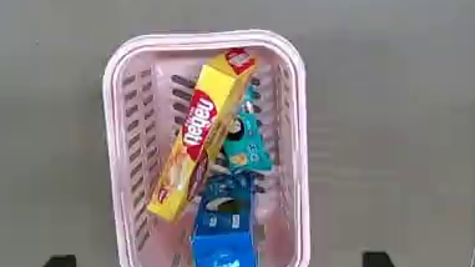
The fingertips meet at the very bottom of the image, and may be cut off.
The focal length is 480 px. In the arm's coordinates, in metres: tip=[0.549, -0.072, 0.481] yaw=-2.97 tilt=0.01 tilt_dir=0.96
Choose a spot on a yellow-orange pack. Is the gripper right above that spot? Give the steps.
Yellow-orange pack: pixel (222, 81)
Where the gripper would land: (248, 86)
Offset right in the picture ≈ -0.024 m
Offset up in the picture ≈ 0.017 m
Picture right, in the arm's axes = (cos(yaw), sin(yaw)) = (cos(-2.97), sin(-2.97)) = (-0.985, -0.171)
Picture up, in the arm's axes = (-sin(yaw), cos(yaw)) = (0.171, -0.985)
Move = offset right × picture right + offset up × picture up = -0.024 × (-0.985, -0.171) + 0.017 × (0.171, -0.985) = (0.027, -0.013) m
Target = tip + move = (0.549, -0.072) + (0.027, -0.013) = (0.576, -0.085) m
Distance to move = √(0.027² + (-0.013)²) = 0.030 m
Lined up (within 0.02 m)? 0.030 ≥ 0.02, so no
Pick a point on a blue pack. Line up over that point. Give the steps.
Blue pack: pixel (222, 237)
Where the gripper would land: (248, 86)
Offset right in the picture ≈ -0.024 m
Offset up in the picture ≈ -0.131 m
Picture right, in the arm's axes = (cos(yaw), sin(yaw)) = (cos(-2.97), sin(-2.97)) = (-0.985, -0.171)
Picture up, in the arm's axes = (-sin(yaw), cos(yaw)) = (0.171, -0.985)
Move = offset right × picture right + offset up × picture up = -0.024 × (-0.985, -0.171) + (-0.131) × (0.171, -0.985) = (0.001, 0.133) m
Target = tip + move = (0.549, -0.072) + (0.001, 0.133) = (0.550, 0.061) m
Distance to move = √(0.001² + 0.133²) = 0.133 m
Lined up before moving (within 0.02 m)? 0.133 ≥ 0.02, so no
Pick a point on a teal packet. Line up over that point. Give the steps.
Teal packet: pixel (244, 150)
Where the gripper would land: (248, 86)
Offset right in the picture ≈ -0.005 m
Offset up in the picture ≈ -0.079 m
Picture right, in the arm's axes = (cos(yaw), sin(yaw)) = (cos(-2.97), sin(-2.97)) = (-0.985, -0.171)
Picture up, in the arm's axes = (-sin(yaw), cos(yaw)) = (0.171, -0.985)
Move = offset right × picture right + offset up × picture up = -0.005 × (-0.985, -0.171) + (-0.079) × (0.171, -0.985) = (-0.009, 0.079) m
Target = tip + move = (0.549, -0.072) + (-0.009, 0.079) = (0.540, 0.007) m
Distance to move = √((-0.009)² + 0.079²) = 0.080 m
Lined up before moving (within 0.02 m)? 0.080 ≥ 0.02, so no
